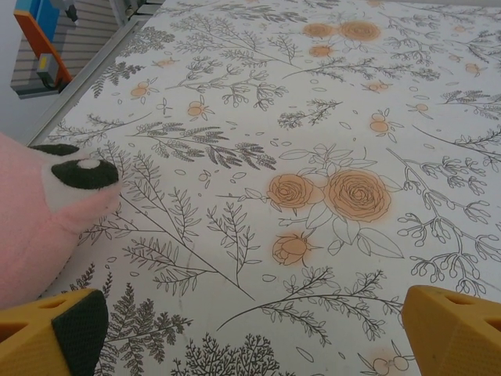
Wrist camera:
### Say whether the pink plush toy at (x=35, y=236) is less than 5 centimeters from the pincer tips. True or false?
False.

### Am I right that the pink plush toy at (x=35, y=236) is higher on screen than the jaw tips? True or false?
True.

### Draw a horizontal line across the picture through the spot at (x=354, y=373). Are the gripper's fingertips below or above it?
Above.

